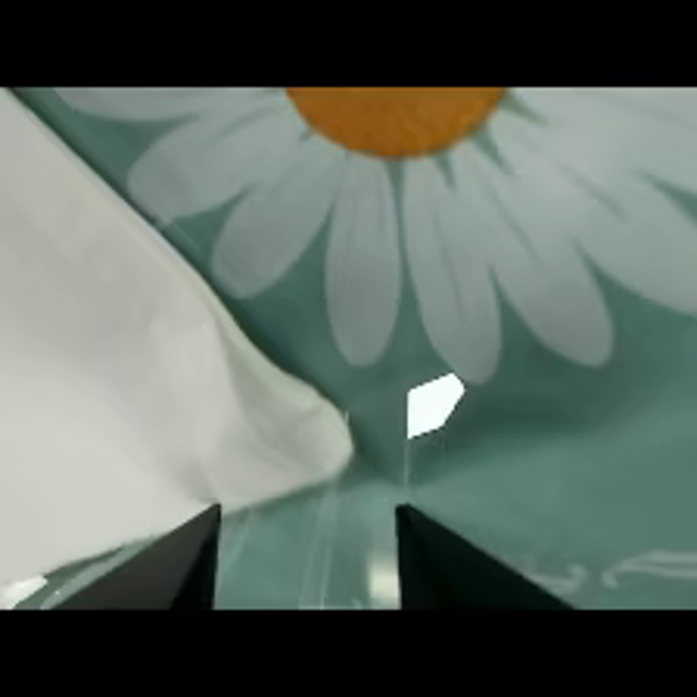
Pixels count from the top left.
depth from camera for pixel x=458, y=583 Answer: 0.145 m, roughly.
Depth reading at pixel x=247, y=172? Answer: 0.143 m.
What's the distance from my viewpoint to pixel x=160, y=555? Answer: Close to 0.155 m.
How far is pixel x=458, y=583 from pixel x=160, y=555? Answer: Around 0.064 m, point to point.
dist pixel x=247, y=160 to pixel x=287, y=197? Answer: Roughly 0.011 m in a straight line.
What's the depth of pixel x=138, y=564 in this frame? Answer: Depth: 0.149 m.
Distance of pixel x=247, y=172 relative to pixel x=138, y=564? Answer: About 0.084 m, straight-line.
